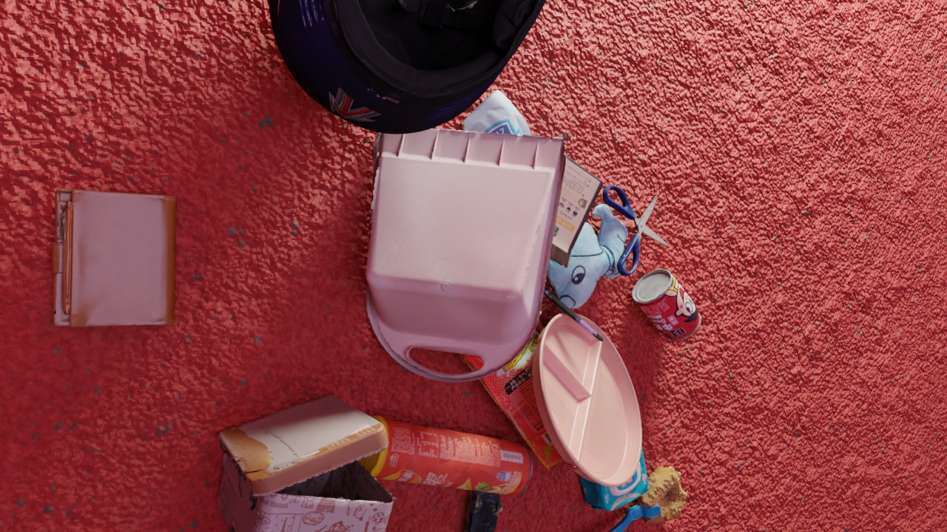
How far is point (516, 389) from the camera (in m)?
0.857
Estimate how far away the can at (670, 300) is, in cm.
100.2
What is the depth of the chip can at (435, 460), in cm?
82.5
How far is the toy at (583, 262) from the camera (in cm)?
93.4
